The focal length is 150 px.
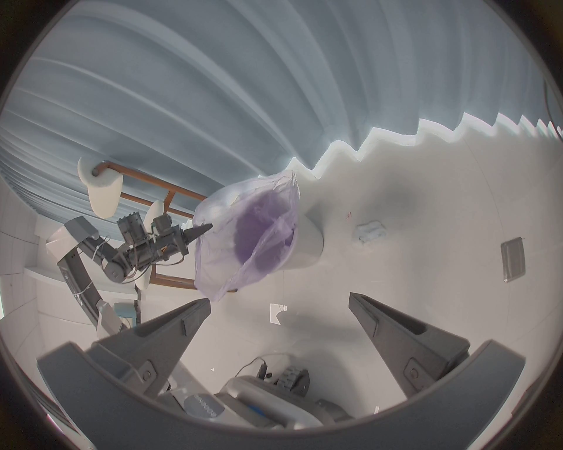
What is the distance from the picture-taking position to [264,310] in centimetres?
52.3

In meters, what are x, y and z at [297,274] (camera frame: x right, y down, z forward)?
(0.057, 0.168, 0.515)

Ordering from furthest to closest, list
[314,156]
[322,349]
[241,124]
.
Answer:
[314,156]
[241,124]
[322,349]

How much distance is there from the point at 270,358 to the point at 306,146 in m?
0.791

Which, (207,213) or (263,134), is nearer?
(207,213)

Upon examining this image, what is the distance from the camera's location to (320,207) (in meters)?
0.582

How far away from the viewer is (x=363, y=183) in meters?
0.502

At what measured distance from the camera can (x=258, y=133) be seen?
0.523 metres

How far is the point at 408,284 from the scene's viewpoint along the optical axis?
319 millimetres

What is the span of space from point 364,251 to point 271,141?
535 millimetres

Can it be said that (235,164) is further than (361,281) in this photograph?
Yes

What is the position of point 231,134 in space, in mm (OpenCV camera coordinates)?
(-176, -326, 478)

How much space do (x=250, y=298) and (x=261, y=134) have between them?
0.649 meters

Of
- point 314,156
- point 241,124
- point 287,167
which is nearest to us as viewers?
point 241,124

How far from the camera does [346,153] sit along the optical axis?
22.52 inches

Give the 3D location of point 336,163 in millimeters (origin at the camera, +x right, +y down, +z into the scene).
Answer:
(233, -261, 589)

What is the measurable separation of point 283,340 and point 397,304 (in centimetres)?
37.5

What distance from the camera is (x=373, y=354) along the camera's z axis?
300mm

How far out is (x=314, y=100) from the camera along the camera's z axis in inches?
15.56

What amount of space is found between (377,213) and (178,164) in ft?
2.548

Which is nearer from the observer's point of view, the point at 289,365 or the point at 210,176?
the point at 289,365

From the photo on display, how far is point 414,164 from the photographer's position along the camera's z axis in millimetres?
385

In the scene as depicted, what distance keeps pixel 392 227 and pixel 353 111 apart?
0.375m
